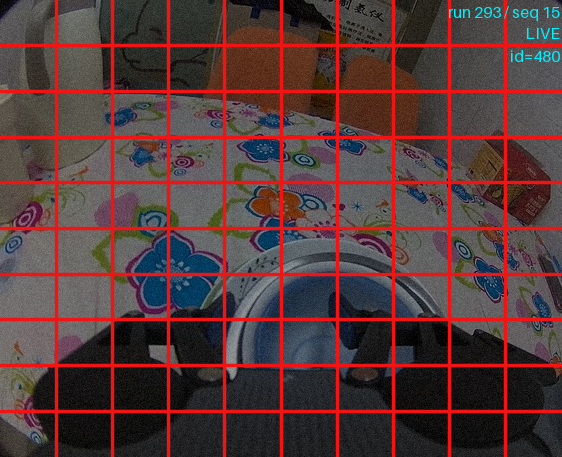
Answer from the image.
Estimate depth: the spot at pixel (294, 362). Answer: ~14.6 cm
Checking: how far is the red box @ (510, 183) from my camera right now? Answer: ~45.6 cm
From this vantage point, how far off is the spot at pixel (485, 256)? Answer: ~34.2 cm
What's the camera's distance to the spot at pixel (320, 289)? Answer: ~15.8 cm
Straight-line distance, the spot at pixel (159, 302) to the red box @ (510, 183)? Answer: ~71.1 cm
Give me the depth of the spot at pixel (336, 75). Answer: ~110.8 cm
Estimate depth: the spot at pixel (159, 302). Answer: ~18.2 cm
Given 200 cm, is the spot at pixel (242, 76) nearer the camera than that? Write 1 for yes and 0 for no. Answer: 1
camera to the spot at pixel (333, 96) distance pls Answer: ~117.3 cm
